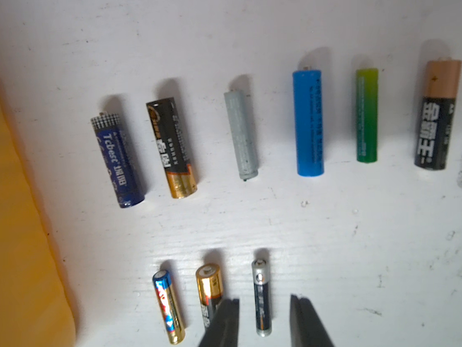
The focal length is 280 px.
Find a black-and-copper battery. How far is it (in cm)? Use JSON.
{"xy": [165, 120], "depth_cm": 13.8}
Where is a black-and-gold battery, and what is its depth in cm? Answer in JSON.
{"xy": [209, 275], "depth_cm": 15.6}
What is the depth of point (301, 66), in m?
0.140
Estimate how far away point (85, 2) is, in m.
0.141
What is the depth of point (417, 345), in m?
0.168
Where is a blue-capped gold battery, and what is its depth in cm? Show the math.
Pixel: (162, 281)
Edges: (159, 270), (178, 343)
Span in pixels = √((178 − 159)² + (343 − 270)²) = 75 px
Actual span ≈ 4.4 cm
Distance = focal length × actual span ÷ span in pixels = 280 × 4.4 ÷ 75 = 16.4 cm
